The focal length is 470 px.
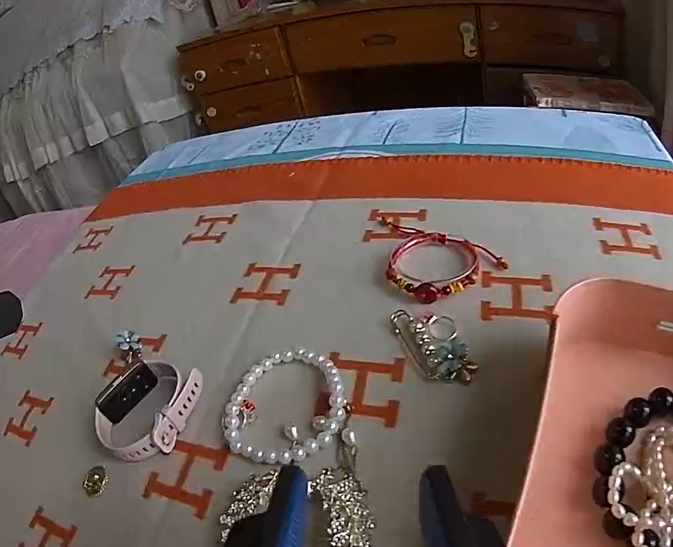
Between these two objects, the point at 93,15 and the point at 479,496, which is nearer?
the point at 479,496

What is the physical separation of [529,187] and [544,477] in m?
0.256

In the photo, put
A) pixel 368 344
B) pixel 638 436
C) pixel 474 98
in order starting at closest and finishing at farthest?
1. pixel 638 436
2. pixel 368 344
3. pixel 474 98

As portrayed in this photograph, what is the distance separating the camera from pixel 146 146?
1362 mm

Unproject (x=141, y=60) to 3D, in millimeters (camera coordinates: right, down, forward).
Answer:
(-601, -686, 1251)

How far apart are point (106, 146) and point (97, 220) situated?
42.00 inches

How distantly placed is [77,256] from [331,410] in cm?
38.3

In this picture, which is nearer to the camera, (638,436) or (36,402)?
(638,436)

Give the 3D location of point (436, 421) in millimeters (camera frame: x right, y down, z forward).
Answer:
(50, 73, 219)

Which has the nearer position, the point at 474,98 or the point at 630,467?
the point at 630,467

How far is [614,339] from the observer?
0.215m

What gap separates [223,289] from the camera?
13.51 inches

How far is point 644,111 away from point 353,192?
2.259 ft

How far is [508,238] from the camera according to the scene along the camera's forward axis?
1.033ft

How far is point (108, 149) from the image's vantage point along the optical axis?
140.4 centimetres

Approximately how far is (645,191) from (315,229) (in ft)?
0.925

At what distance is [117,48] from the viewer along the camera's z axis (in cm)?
122.0

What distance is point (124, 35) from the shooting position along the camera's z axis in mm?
1205

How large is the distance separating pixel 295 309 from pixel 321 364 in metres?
0.060

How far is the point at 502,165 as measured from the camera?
39.4 centimetres

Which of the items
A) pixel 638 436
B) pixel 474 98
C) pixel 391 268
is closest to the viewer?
pixel 638 436

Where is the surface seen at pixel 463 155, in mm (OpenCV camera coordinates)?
(116, -114, 416)

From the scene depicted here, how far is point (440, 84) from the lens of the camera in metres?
1.194
